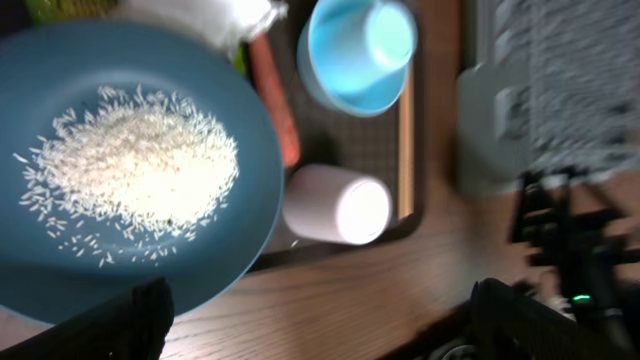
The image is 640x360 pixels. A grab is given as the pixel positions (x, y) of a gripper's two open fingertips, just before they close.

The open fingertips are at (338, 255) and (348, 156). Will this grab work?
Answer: Yes

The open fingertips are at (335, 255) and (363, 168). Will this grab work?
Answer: Yes

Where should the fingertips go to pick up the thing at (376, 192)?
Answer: [[330, 252], [346, 160]]

